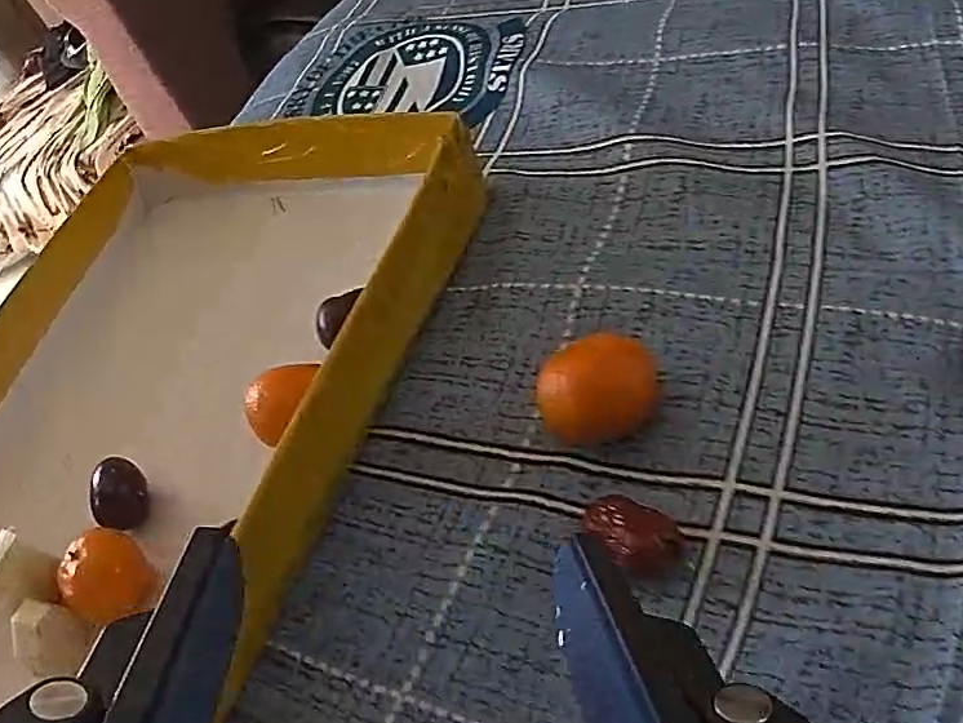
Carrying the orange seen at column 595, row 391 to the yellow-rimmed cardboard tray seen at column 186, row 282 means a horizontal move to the left in the frame.
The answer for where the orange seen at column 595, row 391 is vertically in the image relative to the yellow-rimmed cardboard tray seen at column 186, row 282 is down.
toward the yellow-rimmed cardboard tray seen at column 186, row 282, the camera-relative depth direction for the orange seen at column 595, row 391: farther
